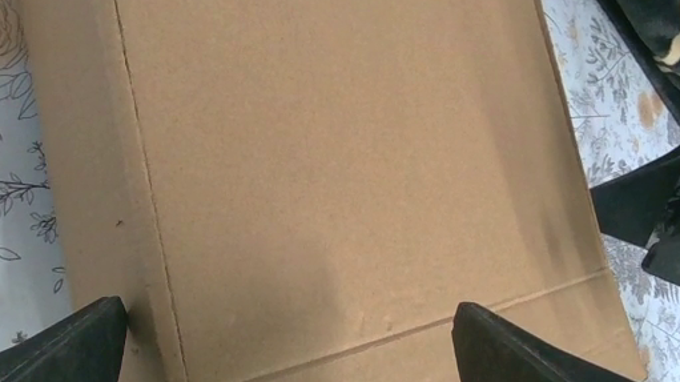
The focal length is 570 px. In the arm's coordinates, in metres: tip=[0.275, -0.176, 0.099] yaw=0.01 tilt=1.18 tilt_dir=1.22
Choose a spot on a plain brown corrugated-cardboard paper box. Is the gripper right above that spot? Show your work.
Plain brown corrugated-cardboard paper box: at (316, 160)
Going straight down, the gripper lands at: (261, 312)
Offset right in the image: about 0.023 m
Offset up in the image: about 0.050 m
Image right, in the arm's axes = (cos(yaw), sin(yaw)) = (cos(0.01), sin(0.01)) = (1.000, 0.010)
Image up, in the arm's axes = (-sin(yaw), cos(yaw)) = (-0.010, 1.000)
Move = offset right * image right + offset up * image up = 0.023 * (1.000, 0.010) + 0.050 * (-0.010, 1.000) = (0.022, 0.050) m
Target = tip + move = (0.275, -0.176) + (0.022, 0.050) = (0.297, -0.126) m
Distance to move = sqrt(0.022^2 + 0.050^2) = 0.055 m
Lined up (within 0.02 m)? 0.055 >= 0.02, so no
